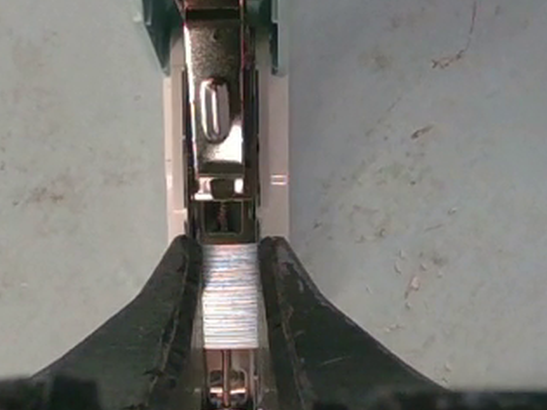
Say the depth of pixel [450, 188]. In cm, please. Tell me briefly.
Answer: Pixel [450, 188] appears at a camera distance of 18.9cm.
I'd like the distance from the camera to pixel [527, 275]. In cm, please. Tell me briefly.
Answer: Along the camera's viewing axis, pixel [527, 275] is 19.3cm out.
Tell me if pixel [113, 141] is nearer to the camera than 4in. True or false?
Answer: False.
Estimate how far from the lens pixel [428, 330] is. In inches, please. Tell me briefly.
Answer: From where the picture was taken, pixel [428, 330] is about 7.7in away.
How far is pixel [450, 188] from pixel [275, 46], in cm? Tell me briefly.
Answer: The vector from pixel [450, 188] to pixel [275, 46] has a length of 6.6cm.
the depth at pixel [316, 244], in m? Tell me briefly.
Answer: Measured from the camera, pixel [316, 244] is 0.191m away.
